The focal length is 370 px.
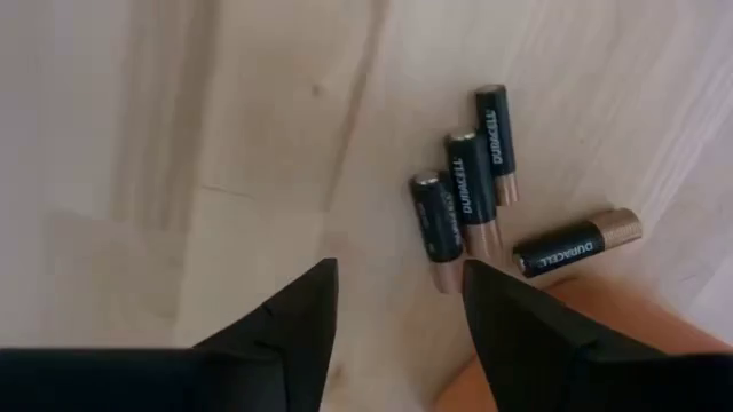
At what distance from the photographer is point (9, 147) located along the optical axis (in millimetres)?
118

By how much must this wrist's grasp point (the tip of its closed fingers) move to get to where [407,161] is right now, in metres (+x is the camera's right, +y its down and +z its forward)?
(0.004, -0.035, 0.026)

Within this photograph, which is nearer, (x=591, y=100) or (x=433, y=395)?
(x=591, y=100)

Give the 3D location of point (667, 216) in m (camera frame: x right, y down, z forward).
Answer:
(0.130, 0.004, 0.160)

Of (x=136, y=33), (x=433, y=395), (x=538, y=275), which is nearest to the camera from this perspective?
(x=136, y=33)

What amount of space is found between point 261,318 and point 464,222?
9.4 centimetres

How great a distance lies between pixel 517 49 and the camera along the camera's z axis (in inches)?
4.91

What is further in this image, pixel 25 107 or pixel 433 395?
pixel 433 395

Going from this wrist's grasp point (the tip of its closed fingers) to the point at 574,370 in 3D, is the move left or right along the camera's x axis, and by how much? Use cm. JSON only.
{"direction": "right", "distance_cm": 2.2}

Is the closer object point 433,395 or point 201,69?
point 201,69

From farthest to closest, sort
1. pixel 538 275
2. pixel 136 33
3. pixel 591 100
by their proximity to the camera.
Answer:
pixel 538 275 > pixel 591 100 > pixel 136 33

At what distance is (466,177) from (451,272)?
41 millimetres

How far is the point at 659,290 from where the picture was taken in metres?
0.18

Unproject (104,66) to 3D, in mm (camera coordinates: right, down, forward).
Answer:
(-81, -43, 112)

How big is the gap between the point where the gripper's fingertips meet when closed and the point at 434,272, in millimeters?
48

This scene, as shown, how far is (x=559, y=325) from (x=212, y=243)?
119 mm

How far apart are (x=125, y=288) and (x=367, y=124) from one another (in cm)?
11.3

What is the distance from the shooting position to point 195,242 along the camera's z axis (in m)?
0.14

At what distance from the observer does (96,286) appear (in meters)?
0.14

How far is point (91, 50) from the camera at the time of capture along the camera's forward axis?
110 mm

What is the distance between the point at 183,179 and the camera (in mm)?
128

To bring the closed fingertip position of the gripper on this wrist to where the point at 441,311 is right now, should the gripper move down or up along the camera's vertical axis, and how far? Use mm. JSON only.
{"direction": "down", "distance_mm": 28}

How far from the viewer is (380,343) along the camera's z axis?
0.551ft

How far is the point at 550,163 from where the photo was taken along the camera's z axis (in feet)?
0.47

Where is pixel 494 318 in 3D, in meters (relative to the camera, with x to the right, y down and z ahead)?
(0.029, 0.026, 0.086)

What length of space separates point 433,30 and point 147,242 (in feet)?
0.41

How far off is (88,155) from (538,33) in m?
0.16
